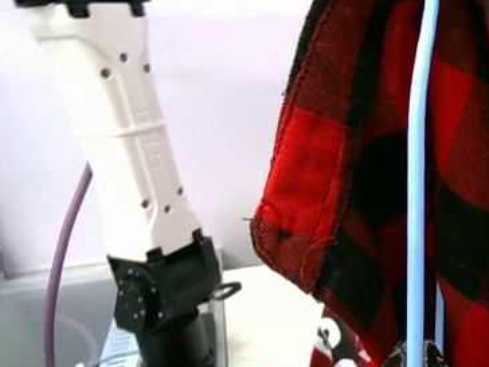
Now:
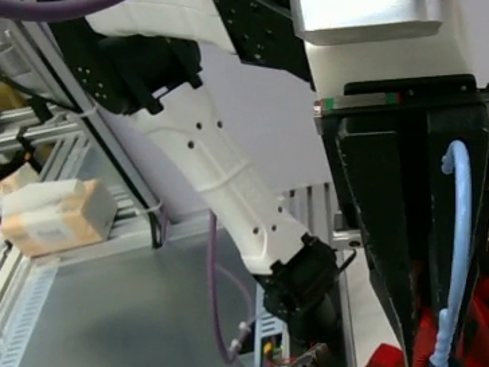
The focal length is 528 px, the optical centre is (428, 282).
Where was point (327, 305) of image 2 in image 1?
[199, 330]
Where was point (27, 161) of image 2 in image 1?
out of view
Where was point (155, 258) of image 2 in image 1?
out of view
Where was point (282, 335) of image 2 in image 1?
out of view
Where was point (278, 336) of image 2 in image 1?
out of view
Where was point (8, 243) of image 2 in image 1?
out of view
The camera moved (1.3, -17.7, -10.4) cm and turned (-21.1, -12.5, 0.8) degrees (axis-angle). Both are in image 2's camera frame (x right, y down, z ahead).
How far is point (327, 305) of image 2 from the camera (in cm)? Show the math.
Match in image 1: (199, 330)
Lens distortion: small
With the camera's turn undone = (199, 330) rotated by (21.1, 12.5, -0.8) degrees = (321, 137)
Disparity in y = 137 − 305 = -168 px
Pixels from centre = 137 − 282 = -145 px
Depth = (focal length × move down − pixels from centre × move ahead) ÷ disparity = (528 × (-17.7) − (-145) × (-10.4)) ÷ (-168) = (-9345.6 − 1508) ÷ (-168) = -10853.6 ÷ (-168) = 64.6 cm
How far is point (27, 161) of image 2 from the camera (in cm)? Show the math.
Match in image 1: out of view, so can't triangulate
Depth by eye ≈ 116.1 cm
